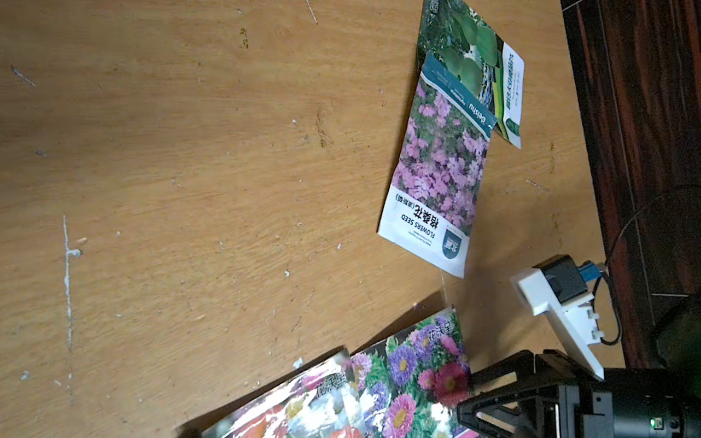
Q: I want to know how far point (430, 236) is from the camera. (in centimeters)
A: 33.9 cm
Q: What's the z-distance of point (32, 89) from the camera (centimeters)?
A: 17.9 cm
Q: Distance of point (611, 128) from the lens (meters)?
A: 0.593 m
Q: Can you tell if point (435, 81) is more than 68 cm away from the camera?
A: no
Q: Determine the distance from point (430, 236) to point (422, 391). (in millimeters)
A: 126 mm
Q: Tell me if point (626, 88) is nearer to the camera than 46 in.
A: yes
